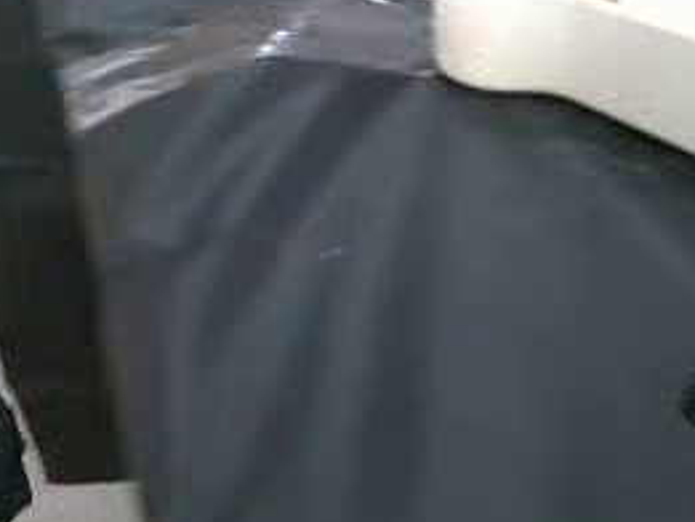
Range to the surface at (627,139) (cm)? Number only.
34.5
